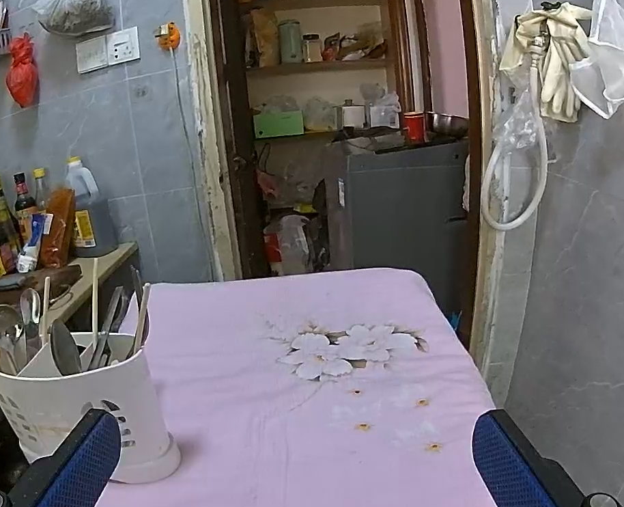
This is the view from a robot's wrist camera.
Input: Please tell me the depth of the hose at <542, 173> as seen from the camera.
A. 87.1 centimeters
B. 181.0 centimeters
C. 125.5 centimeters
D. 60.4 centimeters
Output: A.
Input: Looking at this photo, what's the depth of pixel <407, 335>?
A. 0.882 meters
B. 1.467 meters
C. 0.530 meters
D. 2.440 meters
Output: C.
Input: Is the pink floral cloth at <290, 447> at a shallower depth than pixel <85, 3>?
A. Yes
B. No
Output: A.
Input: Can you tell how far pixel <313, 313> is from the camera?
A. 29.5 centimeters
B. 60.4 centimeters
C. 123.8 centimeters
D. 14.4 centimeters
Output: B.
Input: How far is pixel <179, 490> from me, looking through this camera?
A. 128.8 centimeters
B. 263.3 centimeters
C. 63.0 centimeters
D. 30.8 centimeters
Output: D.
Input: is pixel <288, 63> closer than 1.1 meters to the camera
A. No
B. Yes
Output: A.
